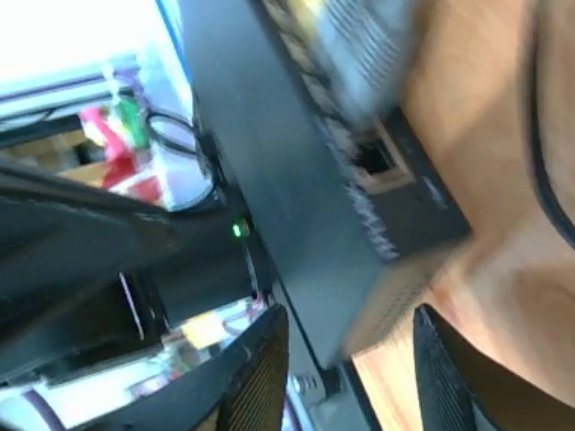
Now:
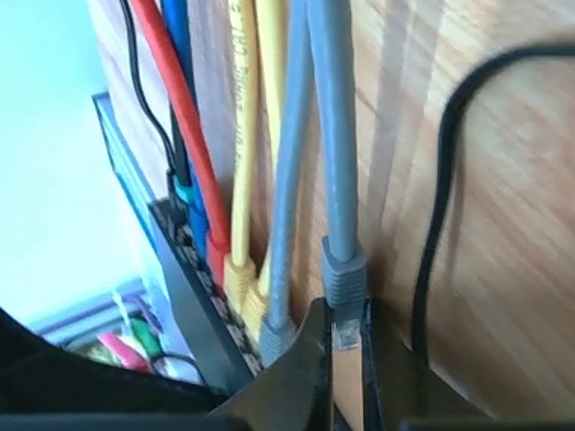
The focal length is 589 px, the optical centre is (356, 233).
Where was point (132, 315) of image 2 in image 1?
[123, 91]
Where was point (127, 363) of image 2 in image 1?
[112, 150]
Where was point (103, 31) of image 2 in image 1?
out of view
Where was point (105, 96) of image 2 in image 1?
out of view
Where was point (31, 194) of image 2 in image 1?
out of view
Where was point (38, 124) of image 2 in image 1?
out of view
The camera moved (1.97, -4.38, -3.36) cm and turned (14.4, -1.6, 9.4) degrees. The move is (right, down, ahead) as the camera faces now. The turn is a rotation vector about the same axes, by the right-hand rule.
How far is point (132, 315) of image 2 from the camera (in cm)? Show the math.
Same point in image 1: (123, 91)
Lens distortion: small
With the camera's turn undone = (123, 91) rotated by (-14.4, 1.6, -9.4) degrees = (139, 279)
Parallax in y = 279 − 315 = -36 px
Pixels from centre = 279 − 233 = 46 px
Depth = (focal length × move down − pixels from centre × move ahead) / parallax = (589 × (-4.38) − 46 × (-3.36)) / (-36) = (-2579.82 − (-154.56)) / (-36) = -2425.26 / (-36) = 67.4 cm
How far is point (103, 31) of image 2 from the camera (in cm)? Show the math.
Same point in image 1: out of view, so can't triangulate
Depth ≈ 34.3 cm
